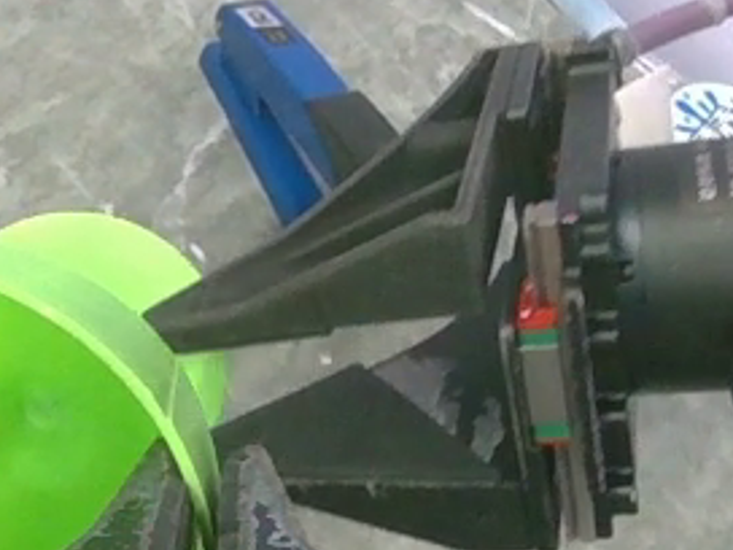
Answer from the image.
Depth-wise, the surface at <214, 141> exceeds the surface at <179, 502> by 37.7 centimeters.
The range from the camera to the surface at <726, 179> is 24.8 centimeters.
Of the surface at <41, 106> and the surface at <572, 327>, the more distant from the viewpoint is the surface at <41, 106>.
Of the surface at <367, 389> and the surface at <76, 76>, the camera is farther from the surface at <76, 76>.
A string stretched from the surface at <726, 179> to the surface at <41, 106> would measure 31.9 centimeters.
The surface at <214, 141> lies at a distance from the surface at <367, 389> of about 25.5 centimeters.
